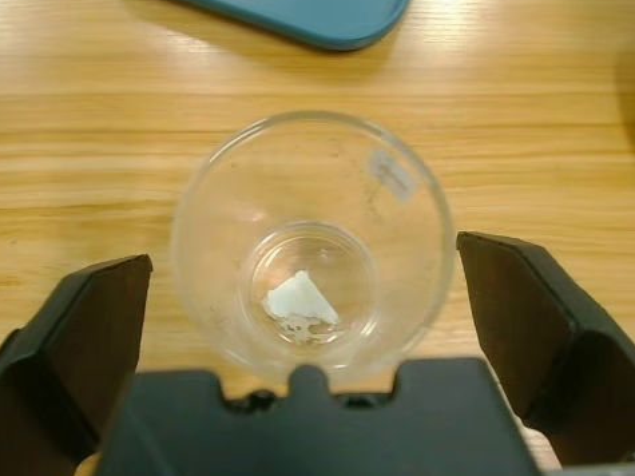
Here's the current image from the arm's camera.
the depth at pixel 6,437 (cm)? Roughly 6.3 cm.
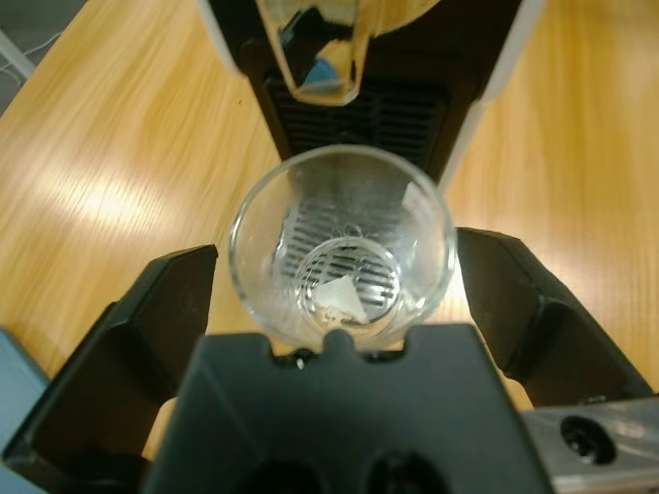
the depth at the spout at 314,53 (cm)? Roughly 7.0 cm.
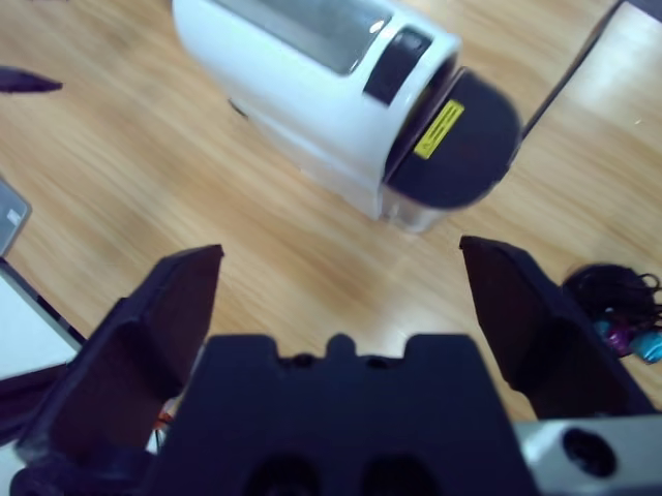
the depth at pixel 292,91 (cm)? Roughly 20.9 cm.
